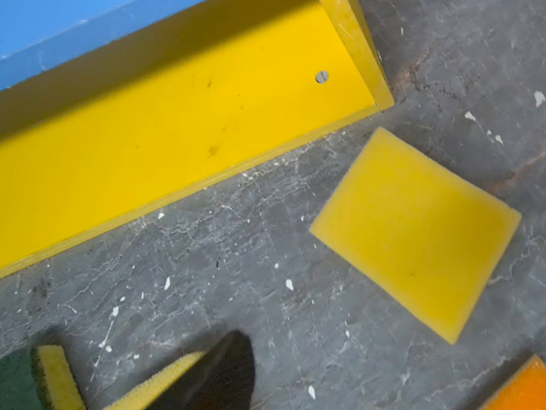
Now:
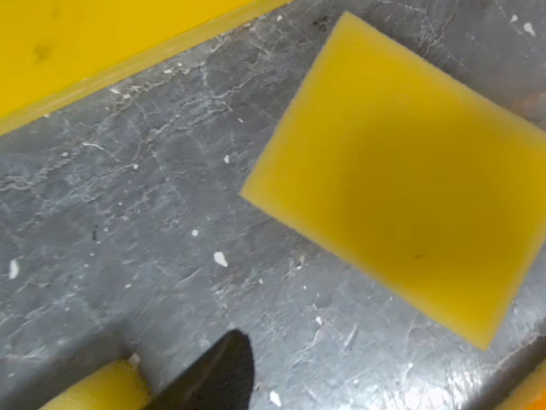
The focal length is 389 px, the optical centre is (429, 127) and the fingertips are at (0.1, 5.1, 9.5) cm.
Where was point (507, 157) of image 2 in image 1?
[470, 212]
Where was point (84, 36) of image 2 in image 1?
[236, 142]
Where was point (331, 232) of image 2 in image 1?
[359, 255]
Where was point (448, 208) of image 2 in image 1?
[433, 245]
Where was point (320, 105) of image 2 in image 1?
[360, 179]
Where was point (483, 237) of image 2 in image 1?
[454, 265]
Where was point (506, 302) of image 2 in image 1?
[467, 306]
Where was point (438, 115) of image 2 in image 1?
[429, 186]
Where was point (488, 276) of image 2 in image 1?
[455, 288]
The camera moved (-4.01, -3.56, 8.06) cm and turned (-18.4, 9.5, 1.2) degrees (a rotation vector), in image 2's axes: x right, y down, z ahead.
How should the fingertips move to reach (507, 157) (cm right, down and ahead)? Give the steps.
In image 1: (470, 212)
Lens distortion: small
Without the rotation = (470, 212) rotated by (18.4, -9.5, -1.2) degrees = (405, 85)
Shift in x = 405 - 507 = -102 px
Pixels from centre = 405 - 429 = -24 px
Depth = (focal length * move right - pixels from centre * move ahead) / shift = (389 * (-4.01) - (-24) * 8.06) / (-102) = (-1559.89 - (-193.44)) / (-102) = -1366.45 / (-102) = 13.4 cm
Right of the camera = (x - centre x) * depth / focal length = (507 - 429) * 13.4 / 389 = 2.7 cm
Down from the camera = (y - centre y) * depth / focal length = (157 - 127) * 13.4 / 389 = 1.0 cm
Offset = (right, down, depth) - fingertips = (2.7, 1.0, 13.4) - (0.1, 5.1, 9.5) = (2.6, -4.1, 3.9) cm
Would the fingertips close on that exact spot? no
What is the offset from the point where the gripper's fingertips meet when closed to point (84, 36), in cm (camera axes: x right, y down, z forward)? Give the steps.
In image 1: (236, 142)
Lens distortion: small
Without the rotation = (236, 142) rotated by (18.4, -9.5, -1.2) degrees = (136, 14)
Shift in x = 136 - 84 = 52 px
Pixels from centre = 136 - 429 = -293 px
Depth = (focal length * move right - pixels from centre * move ahead) / shift = (389 * (-4.01) - (-293) * 8.06) / 52 = (-1559.89 - (-2361.58)) / 52 = 801.69 / 52 = 15.4 cm
Right of the camera ~ -13.7 cm
Down from the camera ~ -3.4 cm
Offset = (right, down, depth) - fingertips = (-13.7, -3.4, 15.4) - (0.1, 5.1, 9.5) = (-13.8, -8.5, 5.9) cm
Would the fingertips close on that exact spot? no
